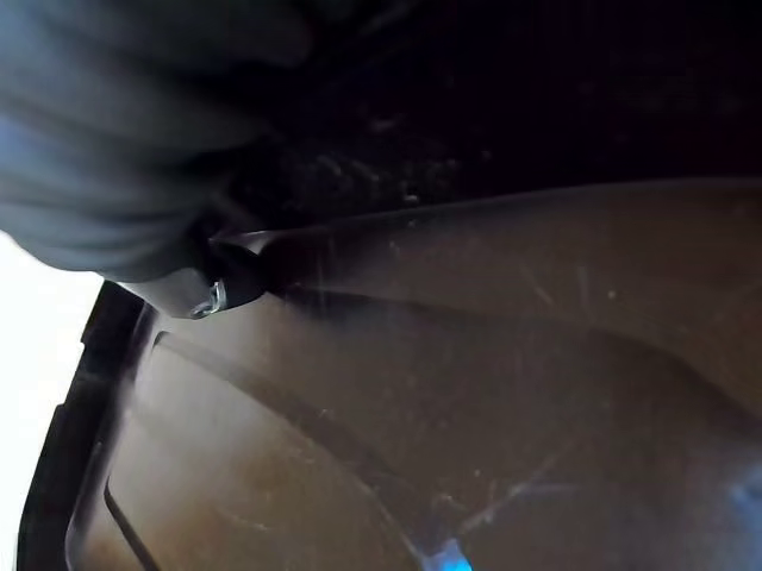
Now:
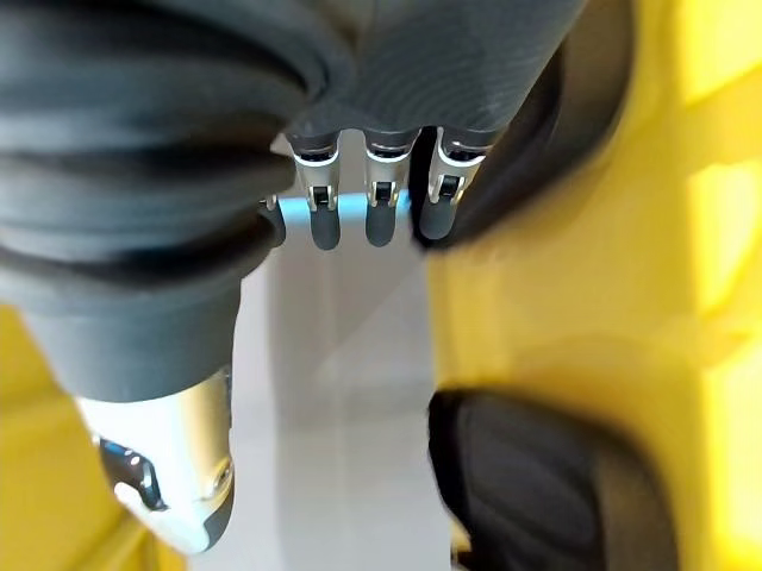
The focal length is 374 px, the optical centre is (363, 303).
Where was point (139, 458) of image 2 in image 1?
moved
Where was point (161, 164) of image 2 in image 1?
on the gripper
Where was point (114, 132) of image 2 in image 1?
moved
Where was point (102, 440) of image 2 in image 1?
on the gripper
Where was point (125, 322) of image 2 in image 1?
moved
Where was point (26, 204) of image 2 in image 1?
moved
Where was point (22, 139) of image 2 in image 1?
moved
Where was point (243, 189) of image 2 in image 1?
on the gripper
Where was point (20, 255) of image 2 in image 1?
moved
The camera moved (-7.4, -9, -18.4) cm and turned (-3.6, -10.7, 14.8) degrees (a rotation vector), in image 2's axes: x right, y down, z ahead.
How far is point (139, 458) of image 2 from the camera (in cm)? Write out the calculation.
Match in image 1: it moved, so can't triangulate
Depth: about 8.8 cm
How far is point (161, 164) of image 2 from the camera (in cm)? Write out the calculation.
Match in image 1: it moves with the camera, so can't triangulate
Depth: about 5.0 cm
